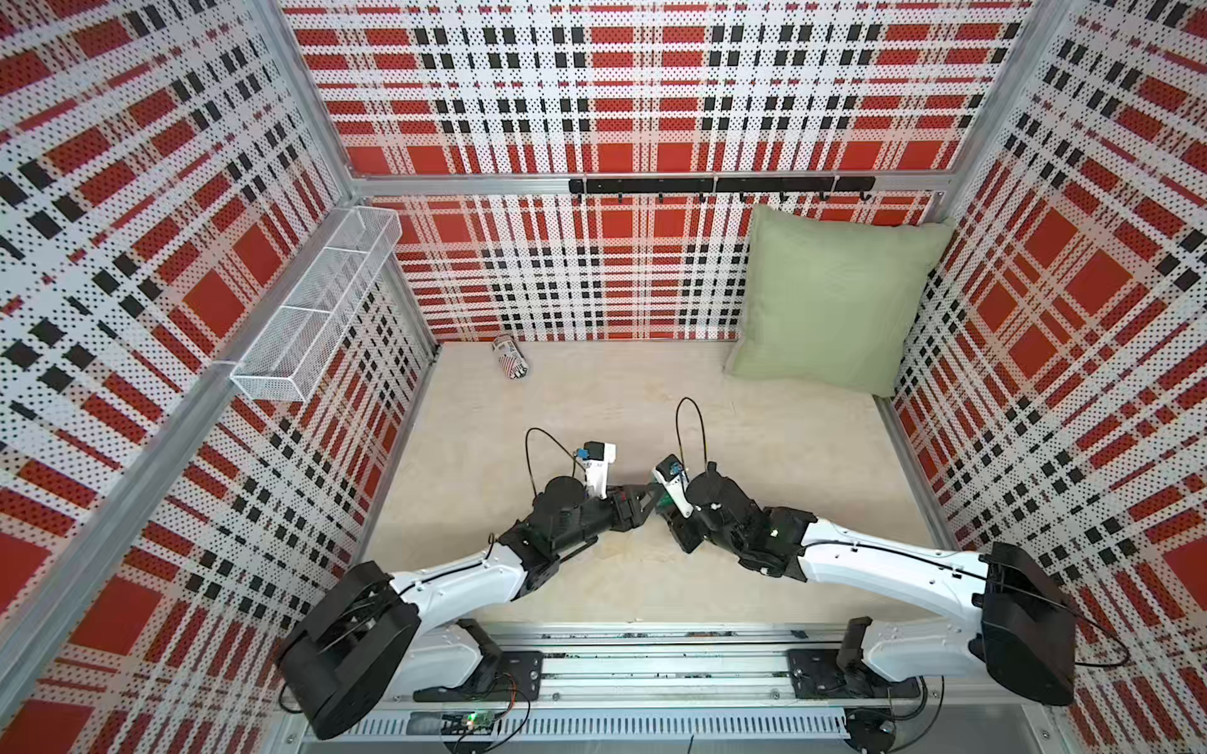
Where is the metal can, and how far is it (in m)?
(507, 350), 1.185 m
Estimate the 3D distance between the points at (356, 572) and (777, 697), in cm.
65.0
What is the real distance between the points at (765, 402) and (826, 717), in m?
0.63
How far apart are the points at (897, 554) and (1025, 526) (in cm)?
48.7
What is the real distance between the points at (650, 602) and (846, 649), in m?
0.32
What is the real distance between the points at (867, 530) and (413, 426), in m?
0.98
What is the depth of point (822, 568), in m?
0.54
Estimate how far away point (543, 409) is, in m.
1.10
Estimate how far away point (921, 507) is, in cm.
96.1
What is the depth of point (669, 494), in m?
0.71
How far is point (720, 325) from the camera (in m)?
1.27
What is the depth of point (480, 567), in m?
0.56
